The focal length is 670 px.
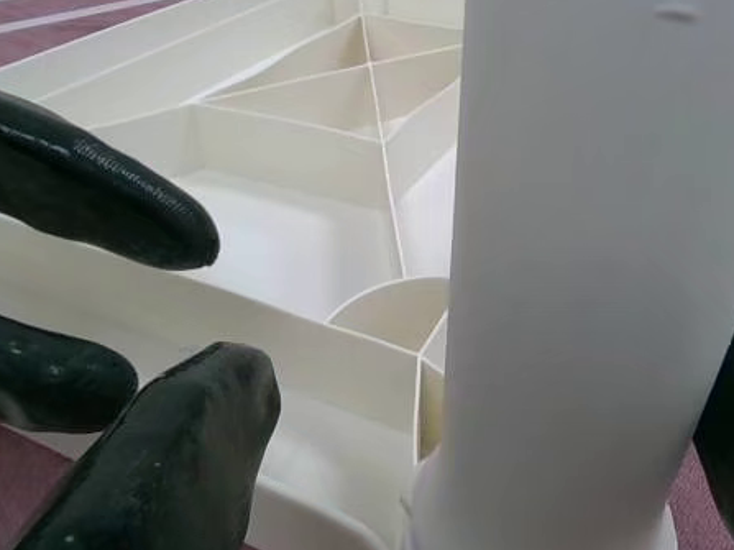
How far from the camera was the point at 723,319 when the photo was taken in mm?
68

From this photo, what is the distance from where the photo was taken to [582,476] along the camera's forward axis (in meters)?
0.077

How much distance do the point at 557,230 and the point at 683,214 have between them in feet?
0.038

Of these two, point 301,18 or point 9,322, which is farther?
point 301,18

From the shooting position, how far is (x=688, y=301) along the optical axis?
6.5 centimetres

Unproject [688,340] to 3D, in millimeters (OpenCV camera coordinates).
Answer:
(34, 7, 68)

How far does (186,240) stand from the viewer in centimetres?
16.1

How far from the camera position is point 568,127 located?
0.199 feet

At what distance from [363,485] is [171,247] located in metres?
0.072

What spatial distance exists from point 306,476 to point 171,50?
0.859 feet

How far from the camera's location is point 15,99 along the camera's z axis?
16.3cm

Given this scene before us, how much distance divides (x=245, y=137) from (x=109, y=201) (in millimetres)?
144

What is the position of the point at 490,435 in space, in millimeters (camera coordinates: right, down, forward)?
(15, 20, 81)

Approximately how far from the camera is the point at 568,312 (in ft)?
0.222

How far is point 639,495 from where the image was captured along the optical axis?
0.080 m

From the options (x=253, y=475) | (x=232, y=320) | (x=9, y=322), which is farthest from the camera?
(x=232, y=320)

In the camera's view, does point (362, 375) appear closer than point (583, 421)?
No

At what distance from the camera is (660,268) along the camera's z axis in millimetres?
63

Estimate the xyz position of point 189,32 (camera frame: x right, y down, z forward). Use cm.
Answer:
(-9.1, -12.5, 35.9)

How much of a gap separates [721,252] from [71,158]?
5.34 inches

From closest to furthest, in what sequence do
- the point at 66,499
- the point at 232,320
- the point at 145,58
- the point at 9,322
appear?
the point at 66,499, the point at 9,322, the point at 232,320, the point at 145,58

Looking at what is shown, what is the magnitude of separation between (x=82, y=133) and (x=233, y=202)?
125mm

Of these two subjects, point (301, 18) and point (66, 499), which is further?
point (301, 18)
